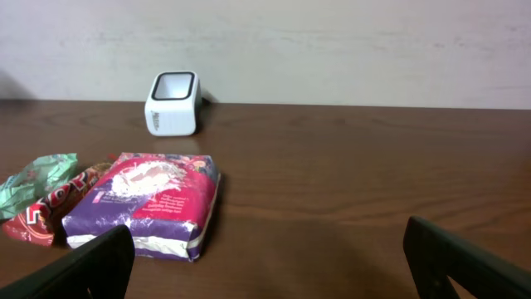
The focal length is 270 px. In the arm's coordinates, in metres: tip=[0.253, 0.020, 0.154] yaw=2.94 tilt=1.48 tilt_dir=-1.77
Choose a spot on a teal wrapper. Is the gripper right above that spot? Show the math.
Teal wrapper: at (46, 174)
Spot straight below the gripper: below the image
Offset right in the image ≈ -0.288 m
Offset up in the image ≈ 0.218 m
Image right, in the arm's axes = (cos(yaw), sin(yaw)) = (cos(2.94), sin(2.94)) = (-0.980, 0.200)
Image up, in the arm's axes = (-sin(yaw), cos(yaw)) = (-0.200, -0.980)
Move = offset right · image right + offset up · image up = -0.288 · (-0.980, 0.200) + 0.218 · (-0.200, -0.980) = (0.239, -0.271) m
Target = tip + move = (0.253, 0.020) + (0.239, -0.271) = (0.492, -0.251) m
Distance to move = √(0.239² + (-0.271)²) = 0.361 m
Lined up (within 0.02 m)? 0.361 ≥ 0.02, so no
